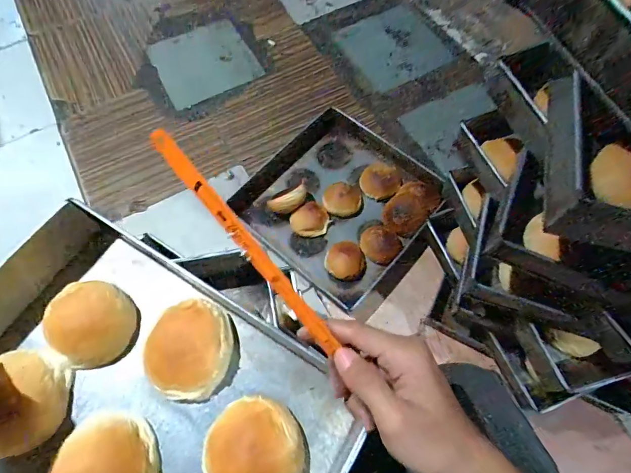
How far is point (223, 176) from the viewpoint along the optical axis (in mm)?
1068

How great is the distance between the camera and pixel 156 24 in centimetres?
129.2

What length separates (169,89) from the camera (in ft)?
3.901

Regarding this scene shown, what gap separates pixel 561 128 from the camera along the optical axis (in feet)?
1.355

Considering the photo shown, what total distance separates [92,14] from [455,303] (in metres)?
1.499

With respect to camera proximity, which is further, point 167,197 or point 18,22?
point 18,22

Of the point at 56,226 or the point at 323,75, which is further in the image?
the point at 323,75

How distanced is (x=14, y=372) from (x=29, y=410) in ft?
0.147

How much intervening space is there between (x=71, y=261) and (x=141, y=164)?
658 mm

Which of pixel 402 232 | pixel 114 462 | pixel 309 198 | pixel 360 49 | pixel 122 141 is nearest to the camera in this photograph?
pixel 114 462

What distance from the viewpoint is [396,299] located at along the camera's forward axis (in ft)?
2.972

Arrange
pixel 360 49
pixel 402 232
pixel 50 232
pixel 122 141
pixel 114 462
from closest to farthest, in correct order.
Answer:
pixel 114 462 → pixel 50 232 → pixel 402 232 → pixel 122 141 → pixel 360 49

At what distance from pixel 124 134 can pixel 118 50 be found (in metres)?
0.361

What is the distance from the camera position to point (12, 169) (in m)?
1.039

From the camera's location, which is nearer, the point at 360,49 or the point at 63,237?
the point at 63,237

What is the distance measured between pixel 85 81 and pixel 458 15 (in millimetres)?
1222

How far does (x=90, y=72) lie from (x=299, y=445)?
133.2 centimetres

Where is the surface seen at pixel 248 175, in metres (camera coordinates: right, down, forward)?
(-0.181, -0.165, 1.030)

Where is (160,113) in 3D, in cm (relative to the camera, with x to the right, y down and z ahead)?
(-46.6, -36.9, 114.8)

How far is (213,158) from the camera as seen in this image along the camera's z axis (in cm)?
107.7

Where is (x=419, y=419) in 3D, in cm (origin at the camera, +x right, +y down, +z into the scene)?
(6.6, 11.7, 24.5)

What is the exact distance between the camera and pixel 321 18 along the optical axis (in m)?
1.277

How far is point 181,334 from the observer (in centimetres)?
40.9
